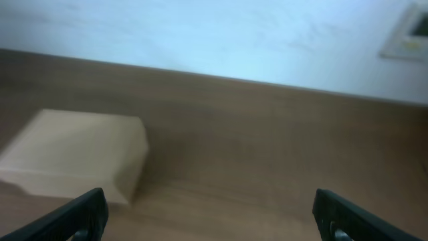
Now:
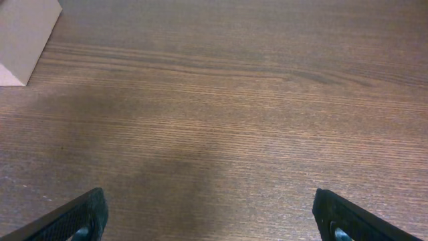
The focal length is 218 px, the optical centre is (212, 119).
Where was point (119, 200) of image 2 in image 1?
out of view
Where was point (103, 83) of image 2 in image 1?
[172, 210]
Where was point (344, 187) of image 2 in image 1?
out of view
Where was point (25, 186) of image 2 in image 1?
out of view
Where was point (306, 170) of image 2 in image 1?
out of view
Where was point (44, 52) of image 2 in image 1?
[140, 182]
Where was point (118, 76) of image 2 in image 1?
[181, 206]
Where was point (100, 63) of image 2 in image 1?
[171, 194]
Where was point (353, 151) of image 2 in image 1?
out of view
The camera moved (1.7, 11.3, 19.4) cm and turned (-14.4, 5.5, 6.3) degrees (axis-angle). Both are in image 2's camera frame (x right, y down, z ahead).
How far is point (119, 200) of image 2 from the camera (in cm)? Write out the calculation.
Match in image 1: out of view, so can't triangulate
Depth by eye ≈ 17.5 cm
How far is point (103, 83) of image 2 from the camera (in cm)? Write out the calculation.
Match in image 1: (172, 210)
Lens distortion: small
Without the rotation = (172, 210) rotated by (14.4, -5.5, -6.3) degrees = (160, 156)
Disparity in y = 156 - 83 = 73 px
Pixels from centre = 156 - 119 = 37 px
Depth = (focal length * move down - pixels from centre * move ahead) / disparity = (218 * 11.3 - 37 * 19.4) / 73 = (2463.4 - 717.8) / 73 = 1745.6 / 73 = 23.9 cm
